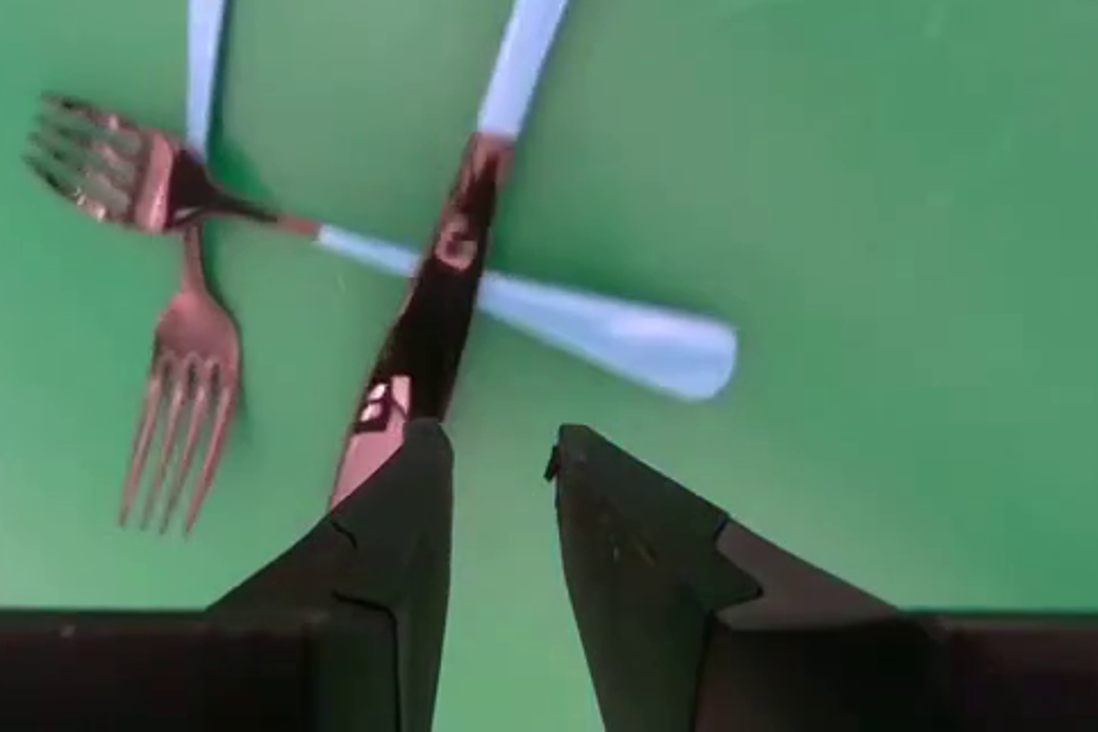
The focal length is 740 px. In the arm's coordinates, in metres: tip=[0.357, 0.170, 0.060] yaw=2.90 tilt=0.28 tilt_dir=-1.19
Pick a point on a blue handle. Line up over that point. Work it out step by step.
Blue handle: pixel (535, 35)
Going straight down, the gripper lands at: (535, 380)
Offset right in the picture ≈ 0.000 m
Offset up in the picture ≈ 0.073 m
Picture right, in the arm's axes = (cos(yaw), sin(yaw)) = (cos(2.90), sin(2.90)) = (-0.971, 0.239)
Picture up, in the arm's axes = (-sin(yaw), cos(yaw)) = (-0.239, -0.971)
Move = offset right × picture right + offset up × picture up = 0.000 × (-0.971, 0.239) + 0.073 × (-0.239, -0.971) = (-0.017, -0.071) m
Goal = tip + move = (0.357, 0.170) + (-0.017, -0.071) = (0.340, 0.099) m
Length of the move = √((-0.017)² + (-0.071)²) = 0.073 m
Lined up before the move (within 0.02 m)? 0.073 ≥ 0.02, so no
